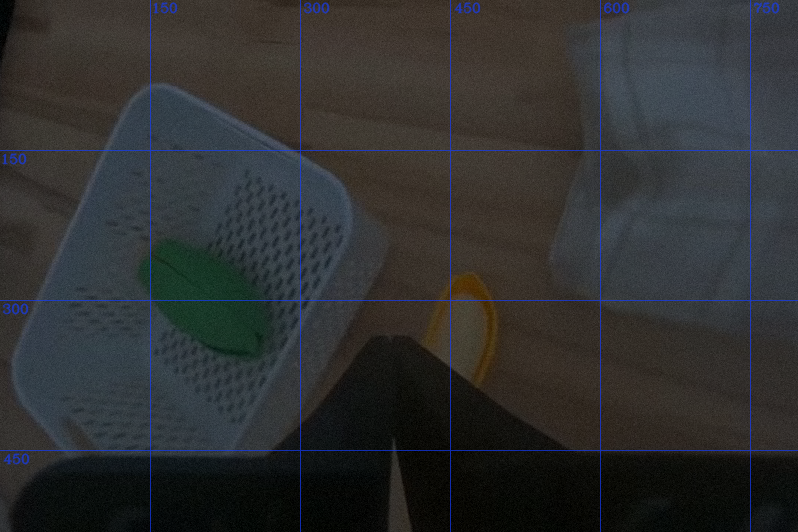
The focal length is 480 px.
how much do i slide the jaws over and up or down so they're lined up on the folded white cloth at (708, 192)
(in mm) right: 126 millimeters; up: 20 millimeters
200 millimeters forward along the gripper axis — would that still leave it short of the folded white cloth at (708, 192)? no
